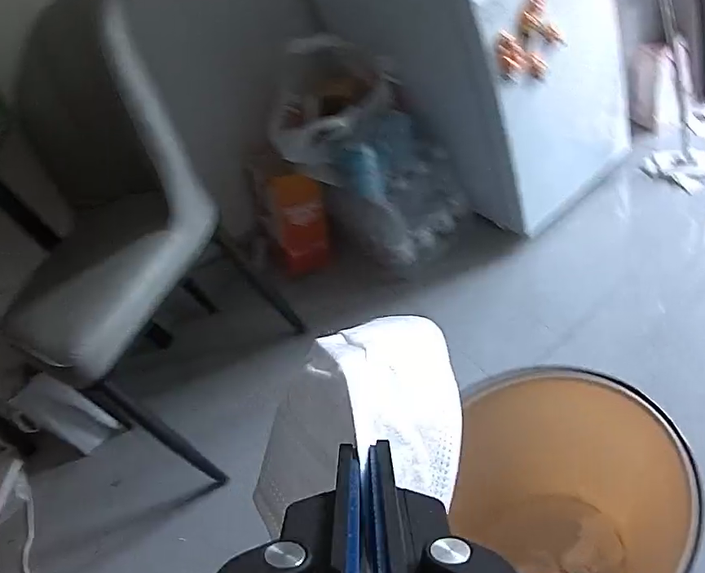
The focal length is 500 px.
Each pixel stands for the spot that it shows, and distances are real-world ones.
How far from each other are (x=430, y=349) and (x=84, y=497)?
120.5cm

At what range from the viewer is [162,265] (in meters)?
0.738

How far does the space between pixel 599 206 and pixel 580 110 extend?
0.234 meters

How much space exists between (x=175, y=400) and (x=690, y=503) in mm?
1090

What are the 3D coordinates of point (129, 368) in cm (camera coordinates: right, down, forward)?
(-61.9, 21.9, 127.6)

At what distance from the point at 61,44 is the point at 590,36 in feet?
3.477

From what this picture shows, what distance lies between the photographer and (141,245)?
2.492ft

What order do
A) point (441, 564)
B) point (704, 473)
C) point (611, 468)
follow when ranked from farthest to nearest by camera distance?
point (704, 473)
point (611, 468)
point (441, 564)

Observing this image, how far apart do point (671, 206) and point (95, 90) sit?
1233 mm

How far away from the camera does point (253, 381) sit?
3.505 feet

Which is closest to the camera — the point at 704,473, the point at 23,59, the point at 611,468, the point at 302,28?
the point at 611,468

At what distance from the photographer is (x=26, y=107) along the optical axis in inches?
33.07

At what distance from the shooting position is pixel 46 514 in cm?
101.5

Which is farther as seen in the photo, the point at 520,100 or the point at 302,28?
the point at 302,28

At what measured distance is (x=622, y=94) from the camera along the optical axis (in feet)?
3.288

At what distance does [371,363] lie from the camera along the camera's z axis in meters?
0.137

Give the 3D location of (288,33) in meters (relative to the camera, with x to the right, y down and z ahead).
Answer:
(-0.153, -0.614, 1.098)

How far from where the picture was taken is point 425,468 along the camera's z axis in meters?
0.130

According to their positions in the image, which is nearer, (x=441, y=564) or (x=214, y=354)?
(x=441, y=564)

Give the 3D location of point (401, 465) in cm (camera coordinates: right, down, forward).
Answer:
(1.3, 4.6, 12.4)

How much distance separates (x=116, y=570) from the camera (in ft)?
2.801

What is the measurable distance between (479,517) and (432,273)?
66.0cm

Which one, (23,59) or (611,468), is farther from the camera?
(23,59)
